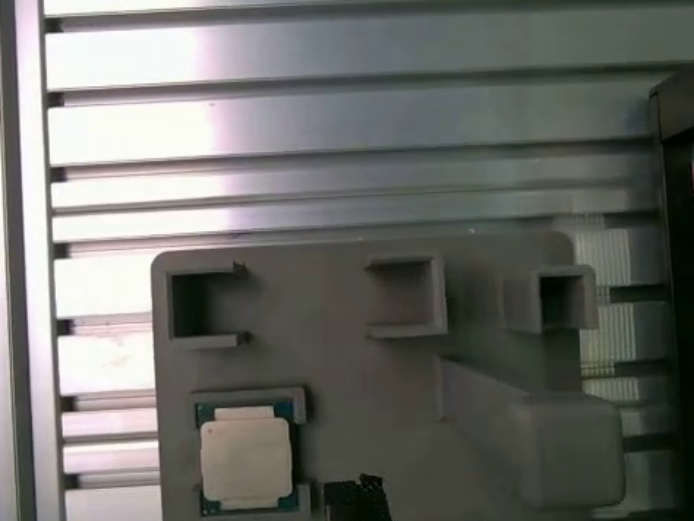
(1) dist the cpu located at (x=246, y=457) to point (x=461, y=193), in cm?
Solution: Approximately 17.3 centimeters
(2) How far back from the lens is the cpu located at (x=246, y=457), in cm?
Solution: Approximately 27.3 centimeters
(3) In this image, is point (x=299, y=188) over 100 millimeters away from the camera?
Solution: Yes
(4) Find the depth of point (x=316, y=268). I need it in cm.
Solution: Approximately 29.7 centimeters
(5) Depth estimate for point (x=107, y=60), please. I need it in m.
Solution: Approximately 0.303 meters
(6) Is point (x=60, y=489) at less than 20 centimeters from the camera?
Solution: No
